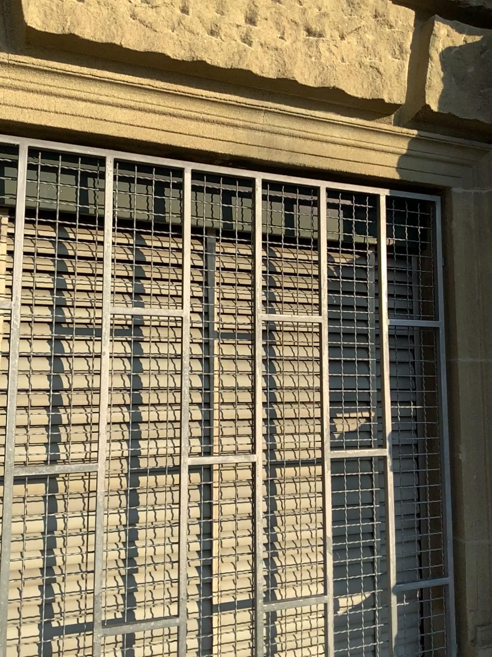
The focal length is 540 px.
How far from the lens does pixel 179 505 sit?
4.61 feet

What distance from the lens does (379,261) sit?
5.30 ft

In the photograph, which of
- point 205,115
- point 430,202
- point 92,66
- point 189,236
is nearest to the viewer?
point 92,66

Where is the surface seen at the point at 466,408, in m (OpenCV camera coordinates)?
(0.63, 0.25, 1.54)

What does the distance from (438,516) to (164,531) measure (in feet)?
2.62

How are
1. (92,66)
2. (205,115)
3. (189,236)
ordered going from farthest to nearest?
1. (189,236)
2. (205,115)
3. (92,66)

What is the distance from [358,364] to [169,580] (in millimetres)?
800

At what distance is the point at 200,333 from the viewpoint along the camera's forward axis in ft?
4.86

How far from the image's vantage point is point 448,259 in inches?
64.3

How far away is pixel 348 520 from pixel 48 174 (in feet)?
4.07

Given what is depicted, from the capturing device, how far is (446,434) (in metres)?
1.55

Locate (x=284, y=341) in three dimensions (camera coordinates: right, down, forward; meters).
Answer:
(0.11, 0.06, 1.54)

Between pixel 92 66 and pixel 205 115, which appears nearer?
pixel 92 66

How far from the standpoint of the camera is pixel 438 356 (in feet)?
5.20

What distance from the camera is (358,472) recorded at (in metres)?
1.61

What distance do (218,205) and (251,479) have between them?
0.75 metres

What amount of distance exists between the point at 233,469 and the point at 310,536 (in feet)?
0.89

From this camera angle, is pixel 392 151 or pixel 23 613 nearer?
pixel 23 613

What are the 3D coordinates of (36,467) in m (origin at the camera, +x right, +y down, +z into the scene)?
(-0.50, 0.35, 1.30)

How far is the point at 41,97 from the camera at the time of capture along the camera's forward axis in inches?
48.6

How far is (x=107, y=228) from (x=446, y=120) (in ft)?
3.37

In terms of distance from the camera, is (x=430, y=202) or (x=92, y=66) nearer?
(x=92, y=66)

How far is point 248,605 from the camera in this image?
1450 mm
